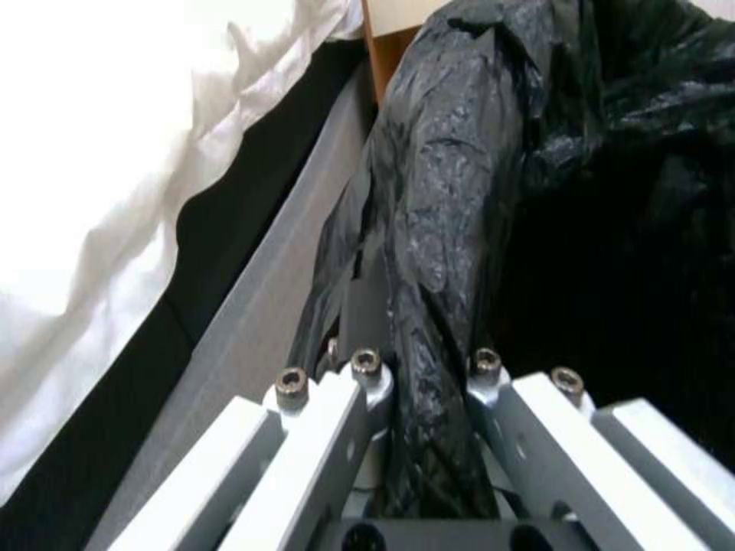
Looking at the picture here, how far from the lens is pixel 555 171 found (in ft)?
0.477

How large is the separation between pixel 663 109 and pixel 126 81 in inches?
13.52

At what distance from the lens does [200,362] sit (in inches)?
17.51

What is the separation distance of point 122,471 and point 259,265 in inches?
10.28

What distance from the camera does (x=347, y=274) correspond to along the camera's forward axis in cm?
14.7

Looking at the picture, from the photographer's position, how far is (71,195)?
23.9 centimetres

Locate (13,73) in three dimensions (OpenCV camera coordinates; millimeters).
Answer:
(-219, -92, 225)

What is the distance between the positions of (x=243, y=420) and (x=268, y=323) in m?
0.472

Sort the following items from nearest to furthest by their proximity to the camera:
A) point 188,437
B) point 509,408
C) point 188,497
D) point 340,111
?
point 188,497, point 509,408, point 188,437, point 340,111

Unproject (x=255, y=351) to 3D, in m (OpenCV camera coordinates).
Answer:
(-0.157, 0.080, 0.511)

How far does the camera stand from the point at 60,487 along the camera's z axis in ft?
0.985

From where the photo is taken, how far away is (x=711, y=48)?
14.4 centimetres

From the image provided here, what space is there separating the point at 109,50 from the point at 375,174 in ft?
0.836

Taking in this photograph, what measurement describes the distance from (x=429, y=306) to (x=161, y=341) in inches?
15.32

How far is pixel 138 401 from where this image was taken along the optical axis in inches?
14.64

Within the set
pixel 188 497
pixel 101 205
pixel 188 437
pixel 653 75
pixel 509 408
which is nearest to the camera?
pixel 188 497

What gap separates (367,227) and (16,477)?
270 millimetres

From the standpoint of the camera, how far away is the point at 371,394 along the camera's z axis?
0.326 ft

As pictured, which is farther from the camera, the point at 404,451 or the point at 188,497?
the point at 404,451

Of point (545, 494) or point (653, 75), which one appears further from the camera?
point (653, 75)

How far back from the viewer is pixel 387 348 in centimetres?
10.8

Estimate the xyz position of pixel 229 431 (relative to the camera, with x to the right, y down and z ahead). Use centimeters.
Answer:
(-3.1, 2.6, 8.1)

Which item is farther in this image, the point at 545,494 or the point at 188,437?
the point at 188,437
